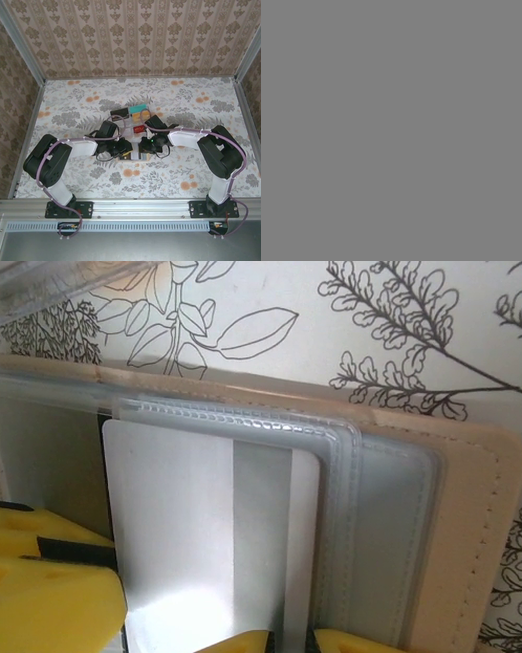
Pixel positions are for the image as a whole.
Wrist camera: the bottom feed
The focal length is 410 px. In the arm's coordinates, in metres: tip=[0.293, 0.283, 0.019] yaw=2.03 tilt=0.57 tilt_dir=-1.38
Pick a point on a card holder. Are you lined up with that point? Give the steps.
Card holder: pixel (472, 544)
Going straight down, the gripper lands at: (292, 647)
Error right in the image: about 0.034 m
Error up in the image: about 0.031 m
Image right, in the arm's axes = (cos(yaw), sin(yaw)) = (cos(2.03), sin(2.03)) = (-0.443, 0.896)
Image up, in the arm's axes = (-sin(yaw), cos(yaw)) = (-0.896, -0.443)
Move = error right * image right + error up * image up = 0.034 * (-0.443, 0.896) + 0.031 * (-0.896, -0.443) = (-0.043, 0.017) m
New position = tip + move = (0.293, 0.283) + (-0.043, 0.017) = (0.250, 0.300) m
Distance to move = sqrt((-0.043)^2 + 0.017^2) = 0.046 m
Lined up (within 0.02 m)? 0.046 >= 0.02, so no
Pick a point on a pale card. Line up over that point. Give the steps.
Pale card: pixel (202, 534)
Going straight down, the gripper lands at: (292, 647)
Error right in the image: about -0.022 m
Error up in the image: about 0.024 m
Image right, in the arm's axes = (cos(yaw), sin(yaw)) = (cos(2.03), sin(2.03)) = (-0.443, 0.896)
Image up, in the arm's axes = (-sin(yaw), cos(yaw)) = (-0.896, -0.443)
Move = error right * image right + error up * image up = -0.022 * (-0.443, 0.896) + 0.024 * (-0.896, -0.443) = (-0.012, -0.030) m
New position = tip + move = (0.293, 0.283) + (-0.012, -0.030) = (0.281, 0.253) m
Distance to move = sqrt((-0.012)^2 + (-0.030)^2) = 0.032 m
Lined up before the move (within 0.02 m)? 0.032 >= 0.02, so no
